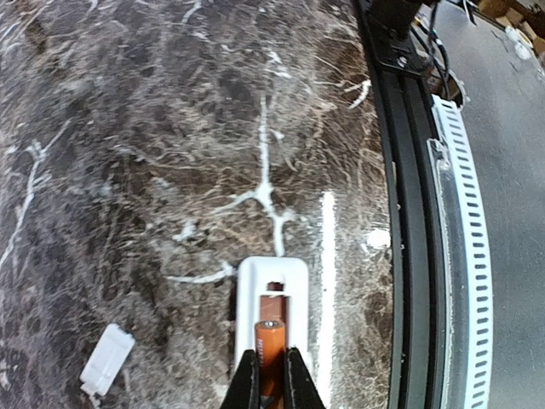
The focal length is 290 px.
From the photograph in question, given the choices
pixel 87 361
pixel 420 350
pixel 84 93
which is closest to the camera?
pixel 87 361

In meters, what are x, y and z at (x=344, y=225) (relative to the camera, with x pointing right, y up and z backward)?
(0.065, -0.016, -0.234)

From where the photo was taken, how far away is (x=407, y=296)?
220 mm

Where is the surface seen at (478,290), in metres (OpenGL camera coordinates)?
(0.207, -0.083, -0.224)

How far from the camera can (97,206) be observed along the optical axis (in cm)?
21.4

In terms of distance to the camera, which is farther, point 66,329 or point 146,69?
point 146,69

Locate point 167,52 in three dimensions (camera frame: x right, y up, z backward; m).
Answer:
(-0.107, 0.167, -0.277)

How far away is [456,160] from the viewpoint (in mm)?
270

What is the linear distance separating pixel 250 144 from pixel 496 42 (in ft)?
1.904

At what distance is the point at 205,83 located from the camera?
0.876 ft

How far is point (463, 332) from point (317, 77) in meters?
0.294

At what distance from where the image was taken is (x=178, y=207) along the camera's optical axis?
22.3 centimetres

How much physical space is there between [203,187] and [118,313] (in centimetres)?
12.0

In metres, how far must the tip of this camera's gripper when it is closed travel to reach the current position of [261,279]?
0.100

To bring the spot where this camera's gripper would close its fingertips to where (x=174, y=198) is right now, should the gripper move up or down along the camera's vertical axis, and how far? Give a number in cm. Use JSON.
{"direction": "up", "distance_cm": 5.9}

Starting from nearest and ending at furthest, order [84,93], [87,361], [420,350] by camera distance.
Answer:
[87,361] < [420,350] < [84,93]

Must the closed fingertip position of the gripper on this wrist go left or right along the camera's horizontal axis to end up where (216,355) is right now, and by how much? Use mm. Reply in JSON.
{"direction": "left", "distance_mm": 37}

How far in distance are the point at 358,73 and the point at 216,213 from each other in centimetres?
22.3

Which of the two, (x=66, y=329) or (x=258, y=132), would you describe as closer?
(x=66, y=329)

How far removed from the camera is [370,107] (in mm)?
280

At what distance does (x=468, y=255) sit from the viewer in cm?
23.5

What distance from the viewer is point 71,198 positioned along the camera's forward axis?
0.700 ft

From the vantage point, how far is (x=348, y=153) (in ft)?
0.844

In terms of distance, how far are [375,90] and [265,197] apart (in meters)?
0.180

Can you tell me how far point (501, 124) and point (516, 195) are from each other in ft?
0.361

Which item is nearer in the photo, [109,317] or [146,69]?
[109,317]

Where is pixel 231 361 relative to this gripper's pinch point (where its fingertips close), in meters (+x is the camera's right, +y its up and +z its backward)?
(-0.027, -0.058, -0.097)
